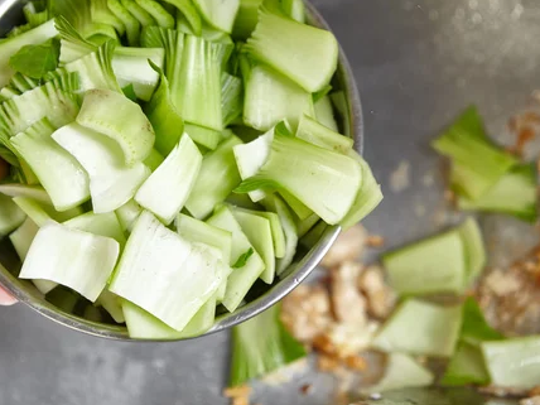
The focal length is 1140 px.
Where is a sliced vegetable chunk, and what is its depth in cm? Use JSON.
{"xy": [308, 176], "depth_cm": 43.2}
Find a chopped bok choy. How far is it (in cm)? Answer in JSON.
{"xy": [167, 273], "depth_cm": 42.1}
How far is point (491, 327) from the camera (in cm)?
56.0
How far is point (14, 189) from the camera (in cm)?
44.1
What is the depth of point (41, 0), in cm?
47.0
